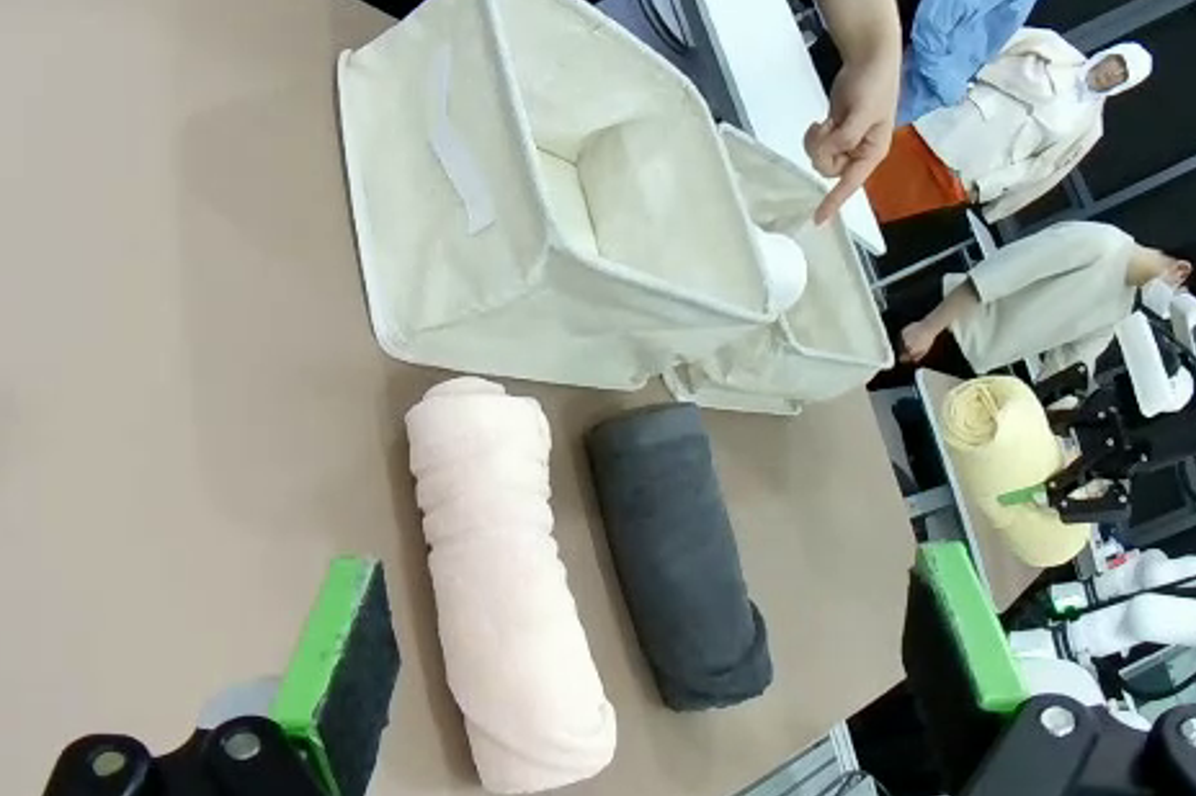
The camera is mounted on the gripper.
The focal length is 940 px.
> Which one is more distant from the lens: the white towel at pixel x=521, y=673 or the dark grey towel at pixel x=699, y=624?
the dark grey towel
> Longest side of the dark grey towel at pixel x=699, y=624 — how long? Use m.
approx. 0.196 meters
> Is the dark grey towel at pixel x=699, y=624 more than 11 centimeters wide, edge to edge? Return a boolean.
false
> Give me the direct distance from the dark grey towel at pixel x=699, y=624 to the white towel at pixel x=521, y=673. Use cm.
approx. 17.7 centimeters
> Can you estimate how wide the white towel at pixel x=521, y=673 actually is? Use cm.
approx. 6.5 centimeters
